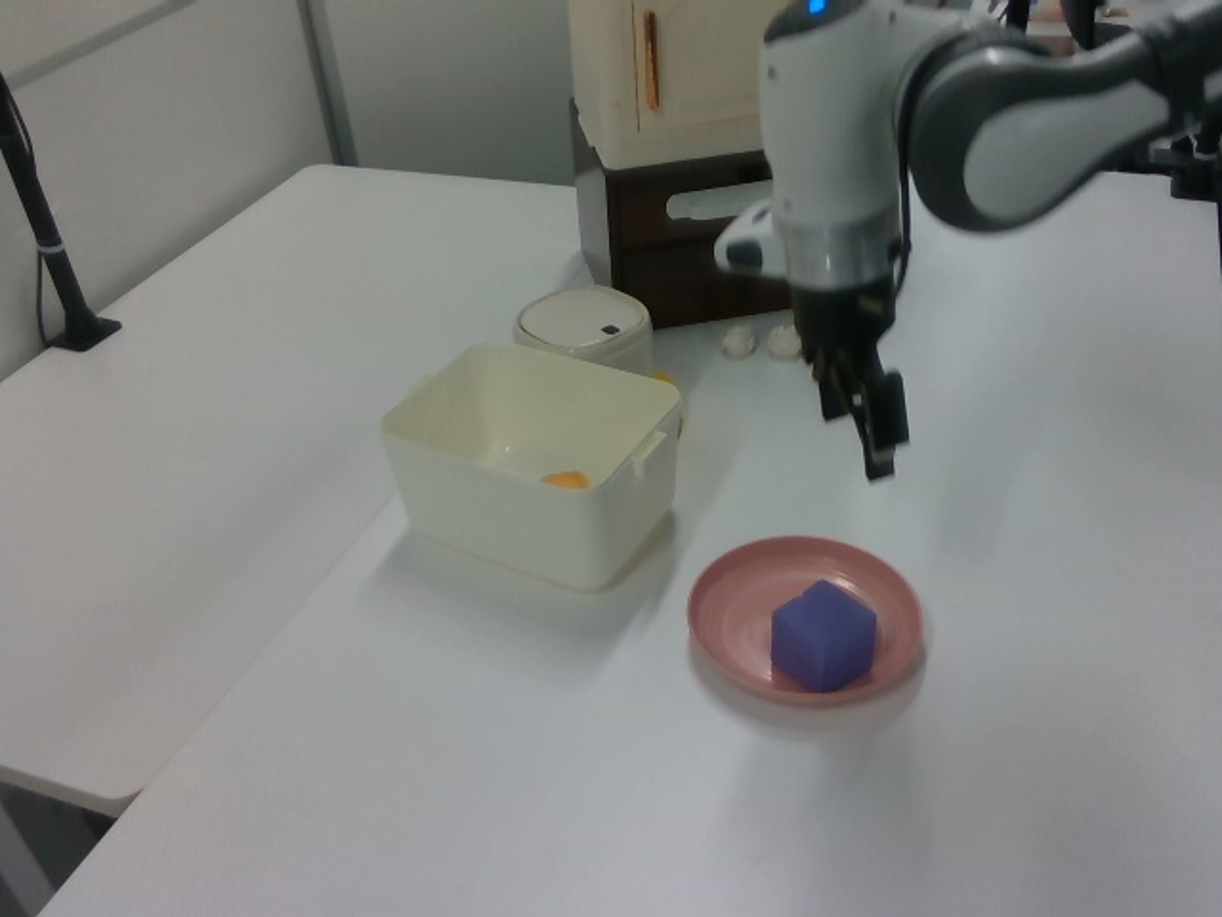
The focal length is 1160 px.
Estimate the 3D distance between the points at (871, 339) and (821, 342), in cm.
3.5
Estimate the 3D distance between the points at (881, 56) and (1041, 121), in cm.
12.0
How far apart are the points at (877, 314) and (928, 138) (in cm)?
17.1
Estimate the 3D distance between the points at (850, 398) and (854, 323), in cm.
6.5
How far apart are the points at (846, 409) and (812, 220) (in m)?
0.160
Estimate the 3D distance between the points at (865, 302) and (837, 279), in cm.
3.6
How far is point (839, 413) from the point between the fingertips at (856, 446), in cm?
4.4
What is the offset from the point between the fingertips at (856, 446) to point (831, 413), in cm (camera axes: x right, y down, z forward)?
-1.4, -2.7, 3.2
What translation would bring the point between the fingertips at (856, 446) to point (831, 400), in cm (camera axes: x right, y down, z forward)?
-1.5, -3.8, 2.4
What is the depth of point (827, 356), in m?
0.891
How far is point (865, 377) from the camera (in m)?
0.843
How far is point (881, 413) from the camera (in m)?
0.833
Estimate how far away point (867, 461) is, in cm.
88.4
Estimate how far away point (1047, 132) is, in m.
0.656
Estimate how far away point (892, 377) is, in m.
0.826
